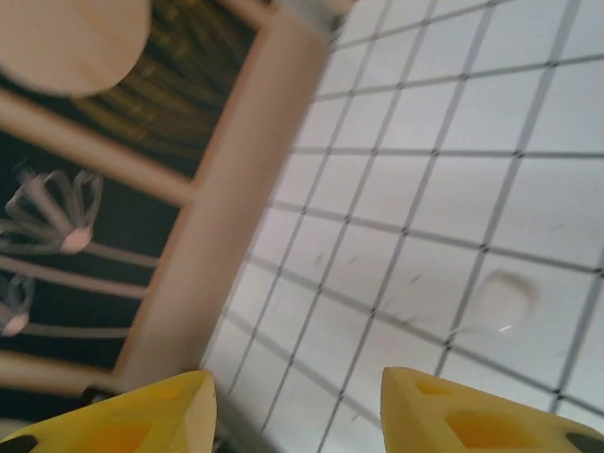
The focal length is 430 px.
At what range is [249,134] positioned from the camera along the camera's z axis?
0.792 m

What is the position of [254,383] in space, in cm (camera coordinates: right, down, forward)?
(-6.8, 22.2, 60.0)

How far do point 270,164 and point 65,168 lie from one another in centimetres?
35.2

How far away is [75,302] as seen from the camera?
2.157ft

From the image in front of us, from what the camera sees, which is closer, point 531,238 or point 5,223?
point 531,238

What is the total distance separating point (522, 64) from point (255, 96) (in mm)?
462

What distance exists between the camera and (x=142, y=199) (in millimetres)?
698

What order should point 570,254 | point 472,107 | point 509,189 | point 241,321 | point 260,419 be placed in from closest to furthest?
1. point 570,254
2. point 509,189
3. point 472,107
4. point 260,419
5. point 241,321

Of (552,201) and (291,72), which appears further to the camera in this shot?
(291,72)

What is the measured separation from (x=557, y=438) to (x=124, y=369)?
0.765m

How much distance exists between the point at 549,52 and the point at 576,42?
2.4 centimetres

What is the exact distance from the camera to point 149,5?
2.185ft

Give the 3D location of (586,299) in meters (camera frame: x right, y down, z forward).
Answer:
(0.223, 0.058, 0.340)

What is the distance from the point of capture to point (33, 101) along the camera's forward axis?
593 mm

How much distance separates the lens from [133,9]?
2.144 feet

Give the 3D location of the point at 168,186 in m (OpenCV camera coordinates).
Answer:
(-0.226, -0.067, 0.720)

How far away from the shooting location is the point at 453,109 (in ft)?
1.682

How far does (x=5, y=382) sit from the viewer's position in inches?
24.22

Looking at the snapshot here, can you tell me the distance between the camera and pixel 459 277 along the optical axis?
427 mm

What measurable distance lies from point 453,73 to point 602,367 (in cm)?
36.5

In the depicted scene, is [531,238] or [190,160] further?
[190,160]

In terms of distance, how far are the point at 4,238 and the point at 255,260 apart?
1.210 feet

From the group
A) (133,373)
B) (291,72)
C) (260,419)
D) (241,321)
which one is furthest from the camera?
(291,72)
